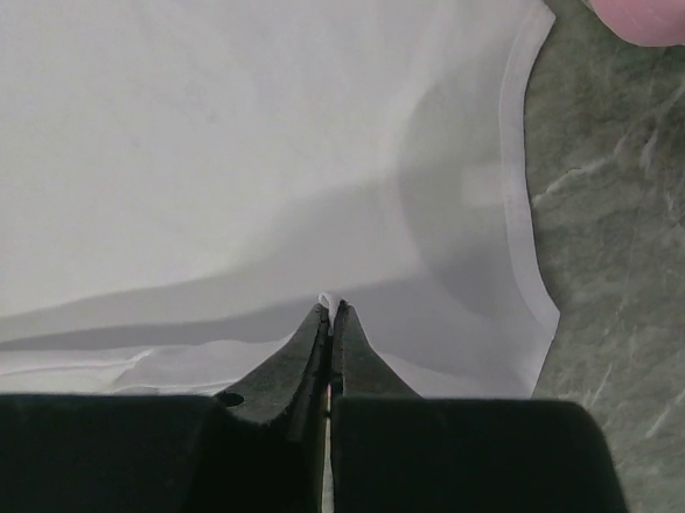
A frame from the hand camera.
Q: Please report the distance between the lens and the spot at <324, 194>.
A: Approximately 291 mm
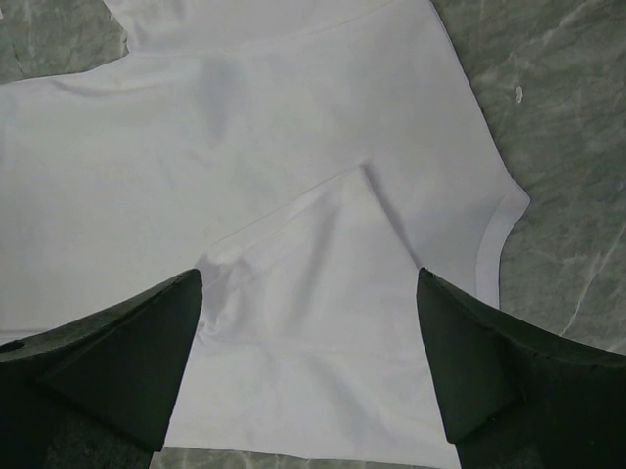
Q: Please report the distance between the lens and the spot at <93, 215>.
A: Approximately 305 mm
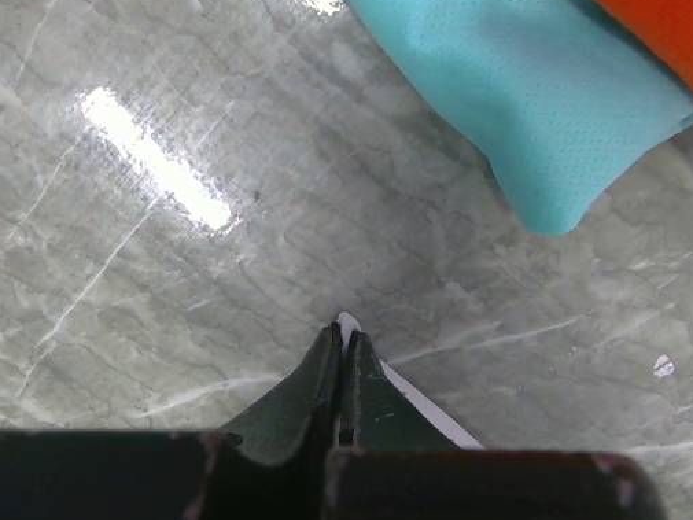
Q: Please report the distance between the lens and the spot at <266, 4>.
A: Approximately 124 mm
